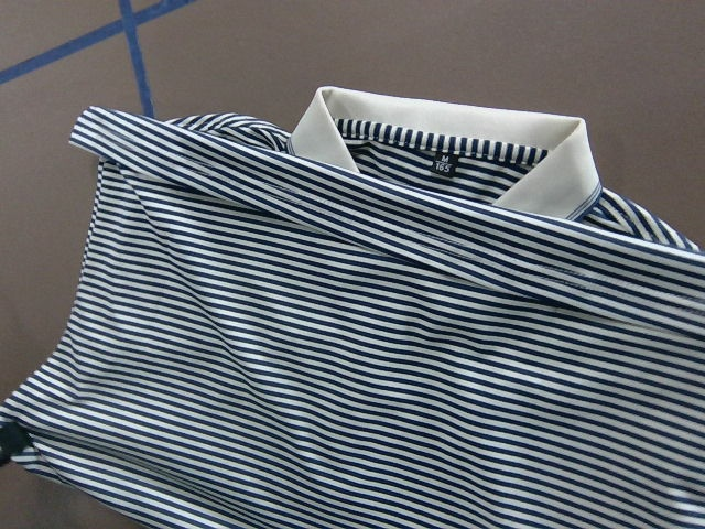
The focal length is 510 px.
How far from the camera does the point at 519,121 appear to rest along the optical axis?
0.929 ft

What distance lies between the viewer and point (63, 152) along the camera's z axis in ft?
1.243

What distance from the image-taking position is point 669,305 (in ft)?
0.819

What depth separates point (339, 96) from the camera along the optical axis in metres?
0.303

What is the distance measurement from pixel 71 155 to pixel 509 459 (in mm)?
362

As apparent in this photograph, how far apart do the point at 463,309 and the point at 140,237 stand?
8.05 inches

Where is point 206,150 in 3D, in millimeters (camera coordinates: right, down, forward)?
(-86, -66, 298)

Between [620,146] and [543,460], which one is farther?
[620,146]

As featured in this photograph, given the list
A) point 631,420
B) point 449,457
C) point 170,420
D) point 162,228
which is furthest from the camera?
point 170,420

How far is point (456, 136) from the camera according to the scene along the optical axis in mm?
294

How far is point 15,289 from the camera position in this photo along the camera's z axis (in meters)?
0.392

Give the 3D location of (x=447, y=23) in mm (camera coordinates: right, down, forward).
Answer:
(58, -147, 312)

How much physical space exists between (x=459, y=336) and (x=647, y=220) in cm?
11.5

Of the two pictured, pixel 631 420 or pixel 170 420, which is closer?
pixel 631 420

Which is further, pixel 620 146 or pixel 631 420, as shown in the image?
pixel 620 146

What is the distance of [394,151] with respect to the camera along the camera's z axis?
304 mm

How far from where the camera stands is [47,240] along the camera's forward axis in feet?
1.261

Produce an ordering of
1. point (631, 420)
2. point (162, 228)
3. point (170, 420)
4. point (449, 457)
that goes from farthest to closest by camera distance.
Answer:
1. point (170, 420)
2. point (162, 228)
3. point (449, 457)
4. point (631, 420)

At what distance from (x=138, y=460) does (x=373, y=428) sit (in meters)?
0.181

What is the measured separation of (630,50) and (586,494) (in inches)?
9.65

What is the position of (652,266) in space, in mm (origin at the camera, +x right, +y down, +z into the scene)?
(147, 2, 250)

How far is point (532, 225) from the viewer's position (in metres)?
0.260

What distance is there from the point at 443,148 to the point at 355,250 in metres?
0.079
